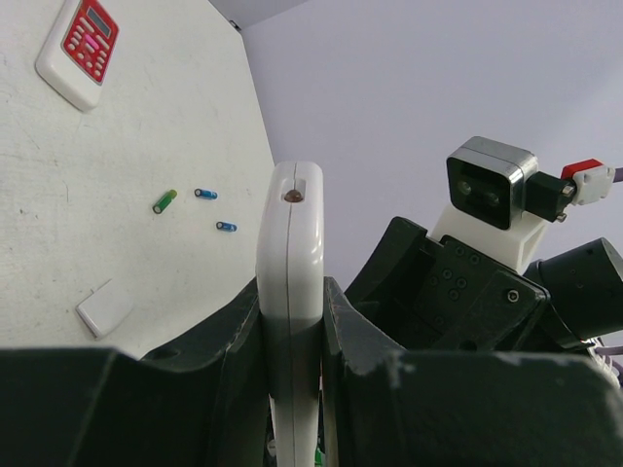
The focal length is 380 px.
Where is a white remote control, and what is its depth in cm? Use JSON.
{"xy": [290, 254], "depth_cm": 9.1}
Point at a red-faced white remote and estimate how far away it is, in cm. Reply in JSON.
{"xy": [83, 39], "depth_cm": 35.0}
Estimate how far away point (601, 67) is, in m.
0.71
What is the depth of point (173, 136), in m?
0.49
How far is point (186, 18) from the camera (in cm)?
61.4
